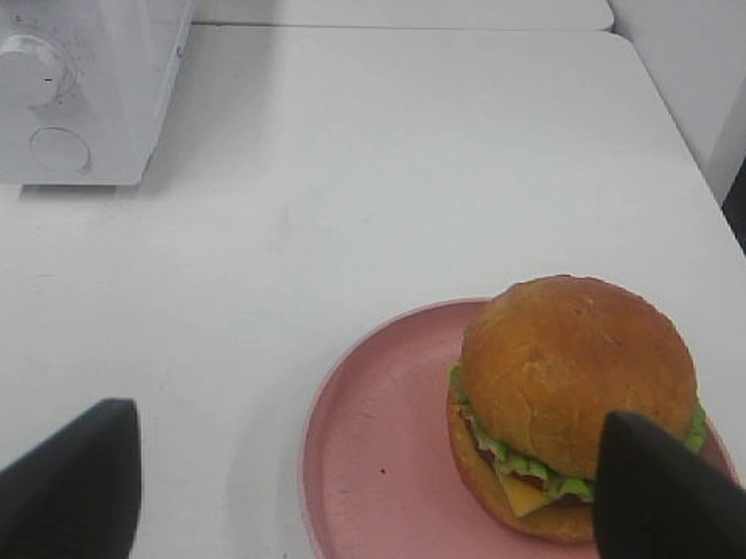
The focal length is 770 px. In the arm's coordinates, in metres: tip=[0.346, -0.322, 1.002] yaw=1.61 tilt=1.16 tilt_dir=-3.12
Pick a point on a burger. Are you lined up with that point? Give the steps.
Burger: at (575, 404)
Where the gripper would land if it went straight down: below the picture
Offset right in the picture ≈ 0.089 m
Offset up in the picture ≈ 0.117 m
Picture right, in the arm's axes = (cos(yaw), sin(yaw)) = (cos(1.61), sin(1.61)) = (-0.039, 0.999)
Picture up, in the arm's axes = (-sin(yaw), cos(yaw)) = (-0.999, -0.039)
Move = offset right × picture right + offset up × picture up = 0.089 × (-0.039, 0.999) + 0.117 × (-0.999, -0.039) = (-0.120, 0.084) m
New position = tip + move = (0.346, -0.322) + (-0.120, 0.084) = (0.226, -0.238) m
Length of the move = √((-0.120)² + 0.084²) = 0.146 m
Lined up (within 0.02 m)? 0.146 ≥ 0.02, so no
